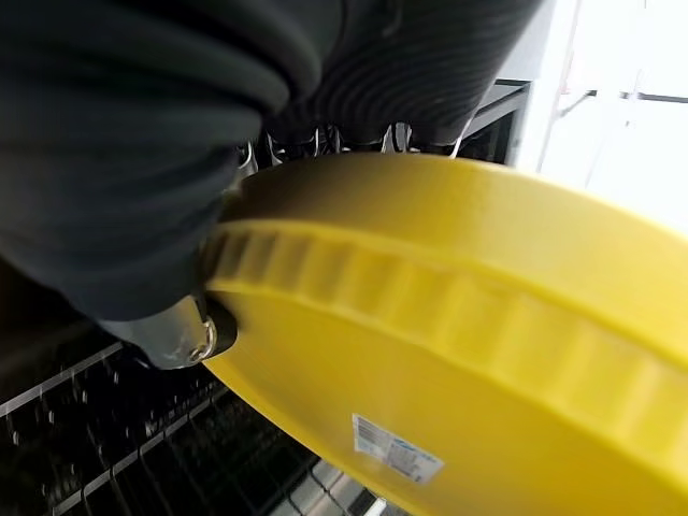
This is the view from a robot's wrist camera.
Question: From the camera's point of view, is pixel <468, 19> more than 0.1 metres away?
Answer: No

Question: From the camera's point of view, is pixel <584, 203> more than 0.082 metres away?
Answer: No

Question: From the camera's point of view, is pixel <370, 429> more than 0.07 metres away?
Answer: Yes

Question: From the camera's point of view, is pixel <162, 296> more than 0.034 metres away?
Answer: Yes

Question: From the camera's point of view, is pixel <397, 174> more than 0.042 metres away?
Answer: Yes

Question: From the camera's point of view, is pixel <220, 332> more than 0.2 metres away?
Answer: No

